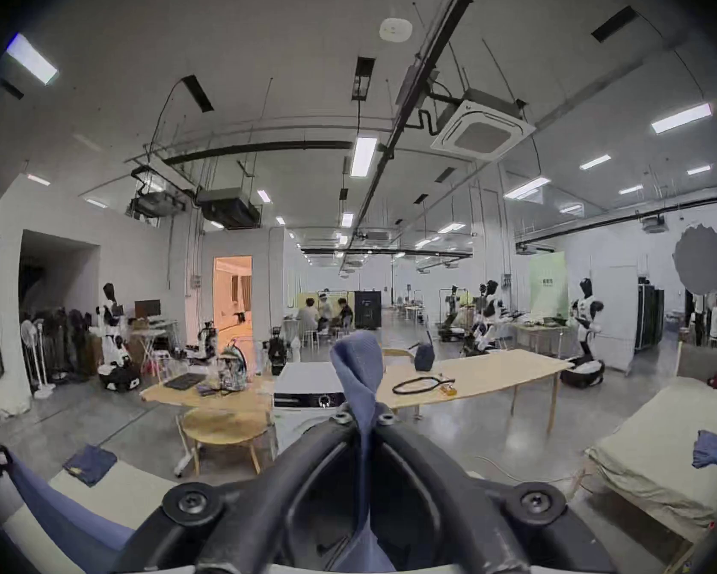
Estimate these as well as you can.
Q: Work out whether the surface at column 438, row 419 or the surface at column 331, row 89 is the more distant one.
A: The surface at column 331, row 89.
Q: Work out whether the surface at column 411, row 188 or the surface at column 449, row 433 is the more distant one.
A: The surface at column 411, row 188.
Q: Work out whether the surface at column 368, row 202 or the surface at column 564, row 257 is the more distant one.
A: The surface at column 368, row 202.
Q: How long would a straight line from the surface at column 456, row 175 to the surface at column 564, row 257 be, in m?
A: Approx. 4.8 meters.
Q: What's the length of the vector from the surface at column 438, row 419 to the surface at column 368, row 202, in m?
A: Approx. 5.2 meters.
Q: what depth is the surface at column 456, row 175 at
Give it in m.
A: Approx. 7.1 meters.
